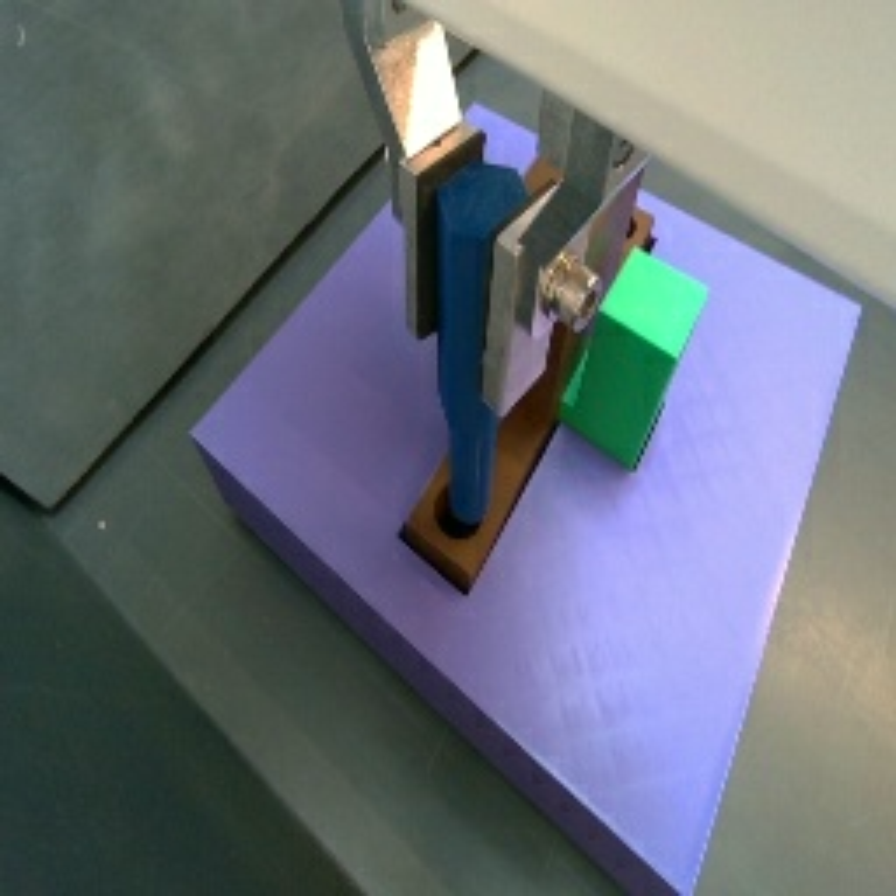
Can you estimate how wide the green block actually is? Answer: 0.030 m
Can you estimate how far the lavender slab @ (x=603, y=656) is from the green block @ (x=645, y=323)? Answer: 0.090 m
